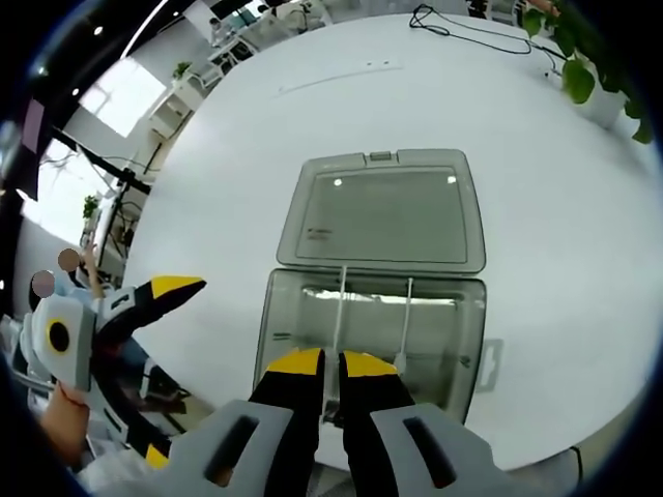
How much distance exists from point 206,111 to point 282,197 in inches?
24.79

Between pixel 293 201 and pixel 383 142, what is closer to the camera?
pixel 293 201

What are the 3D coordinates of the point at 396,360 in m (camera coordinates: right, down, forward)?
(0.051, 0.086, 0.156)

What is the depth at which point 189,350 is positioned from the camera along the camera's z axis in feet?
0.804

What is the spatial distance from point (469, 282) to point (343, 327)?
111mm

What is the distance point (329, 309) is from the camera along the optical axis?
0.193m

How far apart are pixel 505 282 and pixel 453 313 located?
56mm

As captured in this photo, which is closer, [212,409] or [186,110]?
[212,409]

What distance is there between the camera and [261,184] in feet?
0.918

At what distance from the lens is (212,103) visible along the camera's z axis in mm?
557

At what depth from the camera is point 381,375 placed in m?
0.081

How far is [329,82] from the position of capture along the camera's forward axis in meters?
0.318

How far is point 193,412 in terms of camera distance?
877mm

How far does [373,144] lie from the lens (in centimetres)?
23.3

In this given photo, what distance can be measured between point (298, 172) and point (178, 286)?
0.192 m

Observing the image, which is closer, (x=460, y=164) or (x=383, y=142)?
(x=460, y=164)

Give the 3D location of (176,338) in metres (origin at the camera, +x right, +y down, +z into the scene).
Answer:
(-0.244, 0.133, 0.262)

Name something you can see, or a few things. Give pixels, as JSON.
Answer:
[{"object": "thin clear divider", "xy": [337, 307]}]
